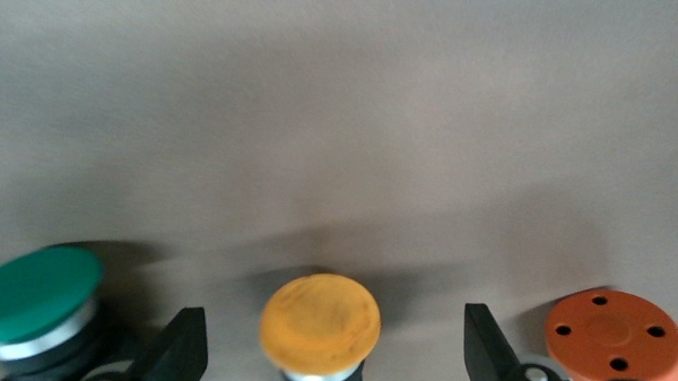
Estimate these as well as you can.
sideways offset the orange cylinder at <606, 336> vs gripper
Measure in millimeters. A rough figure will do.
right by 99 mm

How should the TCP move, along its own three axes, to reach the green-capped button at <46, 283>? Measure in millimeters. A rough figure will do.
left by 90 mm / up by 22 mm / back by 26 mm

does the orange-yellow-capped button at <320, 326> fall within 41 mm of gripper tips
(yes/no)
yes

